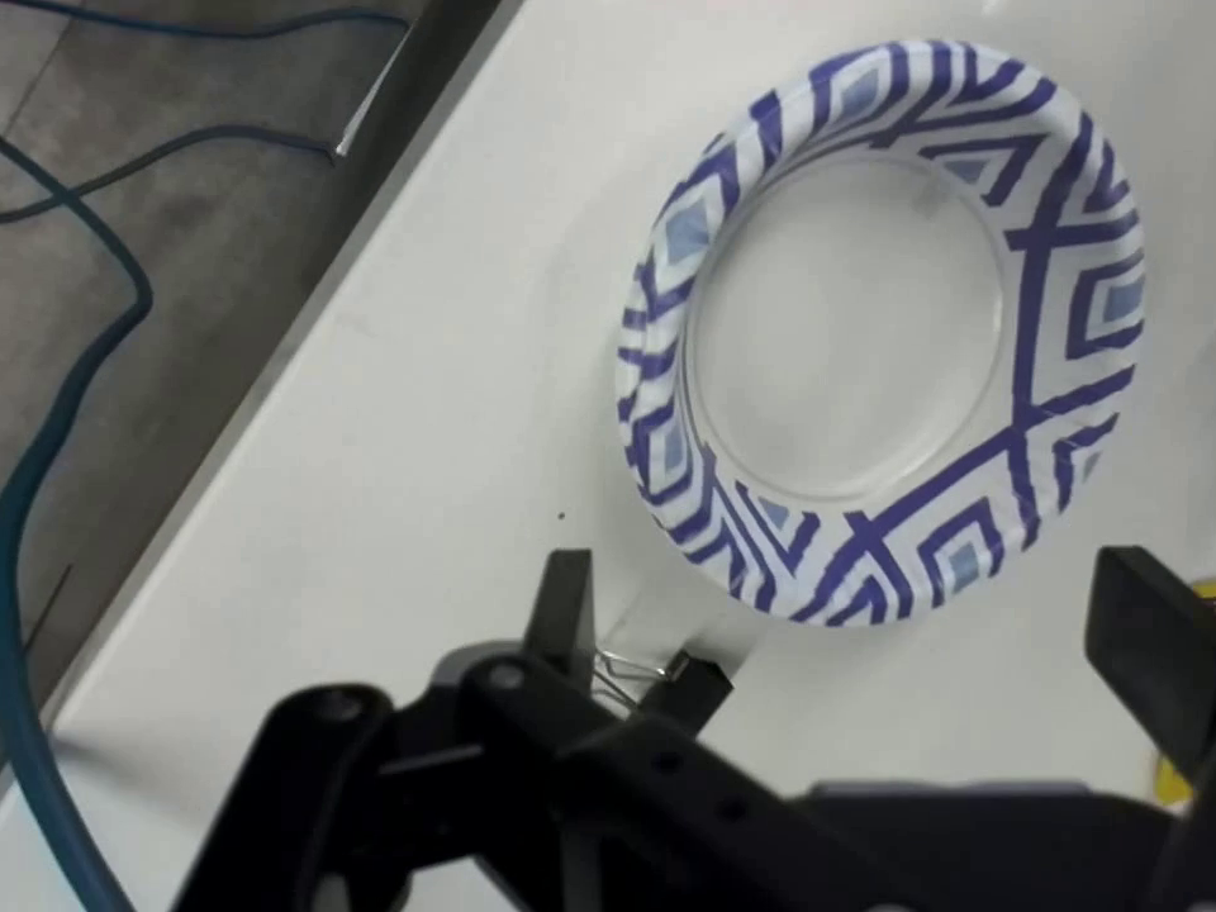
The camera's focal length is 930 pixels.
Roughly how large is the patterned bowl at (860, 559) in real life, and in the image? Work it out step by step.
True size ≈ 14.5 cm
Edges: (695, 564), (1071, 97)
Apparent size = √((1071 − 695)² + (564 − 97)²) = 600 px
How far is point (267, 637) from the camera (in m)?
0.256
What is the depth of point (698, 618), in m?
0.303
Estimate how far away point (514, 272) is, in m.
0.243
